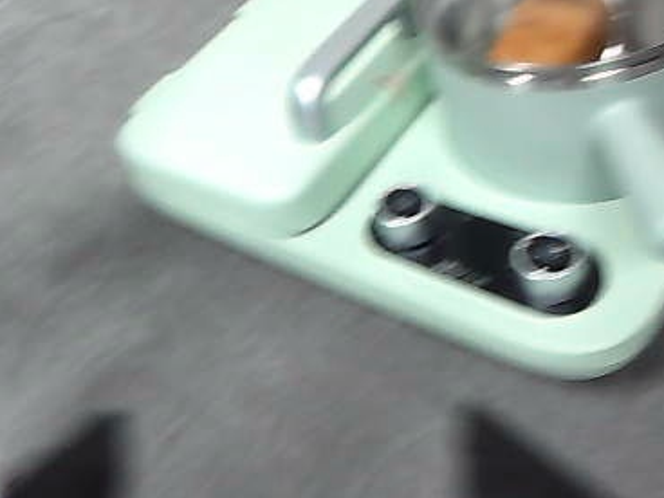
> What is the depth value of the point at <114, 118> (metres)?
0.709 m
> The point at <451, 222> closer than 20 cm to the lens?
no
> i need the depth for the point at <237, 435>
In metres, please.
0.466 m
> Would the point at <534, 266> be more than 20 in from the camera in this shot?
no
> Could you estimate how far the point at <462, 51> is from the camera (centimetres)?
45.3 cm
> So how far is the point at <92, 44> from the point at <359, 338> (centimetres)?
48.2 cm
